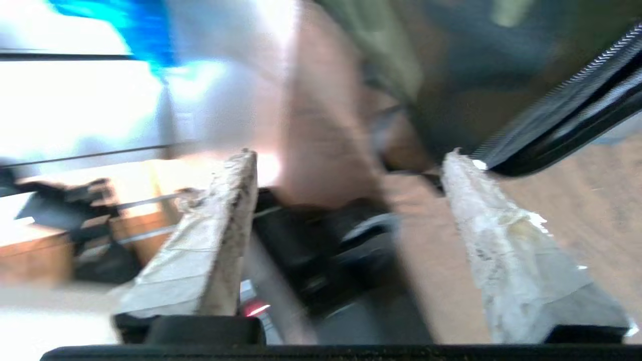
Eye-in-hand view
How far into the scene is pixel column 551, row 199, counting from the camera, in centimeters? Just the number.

34

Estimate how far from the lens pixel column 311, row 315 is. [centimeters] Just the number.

34

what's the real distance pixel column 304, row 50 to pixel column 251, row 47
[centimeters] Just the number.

29

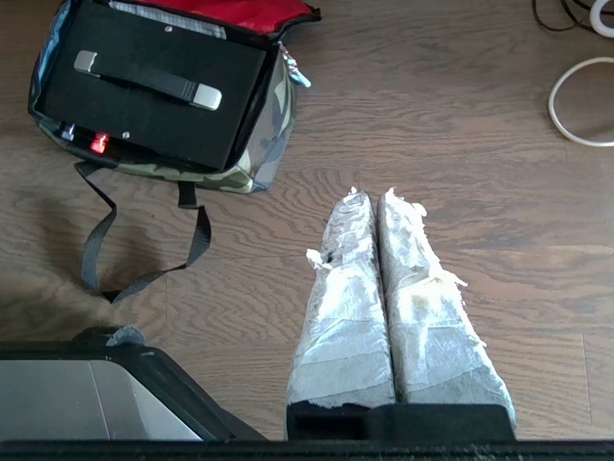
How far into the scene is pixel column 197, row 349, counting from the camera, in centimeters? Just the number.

63

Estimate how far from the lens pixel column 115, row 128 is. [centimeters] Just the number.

54

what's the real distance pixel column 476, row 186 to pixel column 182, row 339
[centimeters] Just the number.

50

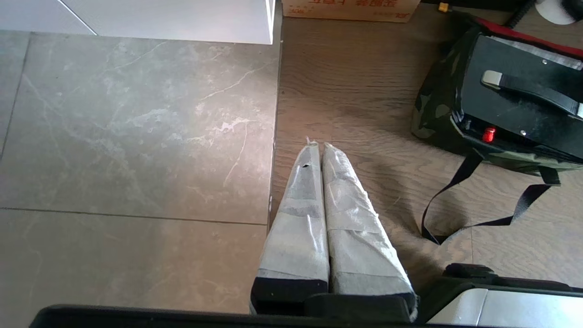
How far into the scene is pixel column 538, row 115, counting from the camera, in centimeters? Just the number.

53

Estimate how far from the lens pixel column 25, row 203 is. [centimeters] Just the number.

65

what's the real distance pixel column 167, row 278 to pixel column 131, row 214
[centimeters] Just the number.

16

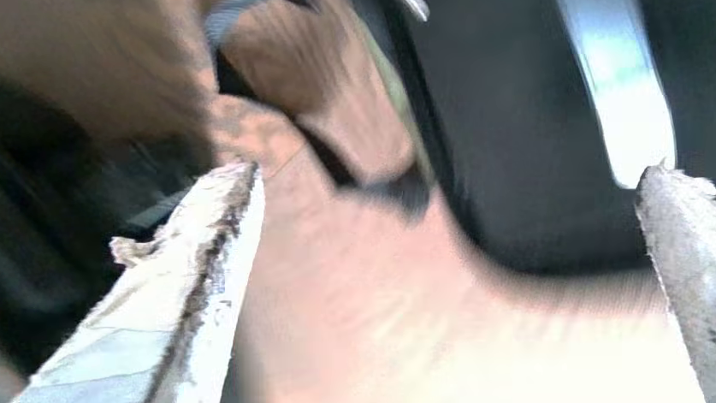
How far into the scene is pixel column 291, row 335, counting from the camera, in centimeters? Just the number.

54

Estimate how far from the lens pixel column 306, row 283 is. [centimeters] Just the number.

51

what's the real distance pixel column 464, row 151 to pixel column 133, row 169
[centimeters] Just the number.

28

